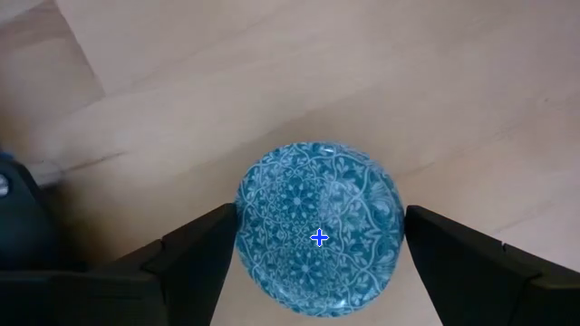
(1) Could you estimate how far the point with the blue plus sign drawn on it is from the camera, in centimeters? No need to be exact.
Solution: Around 10 cm
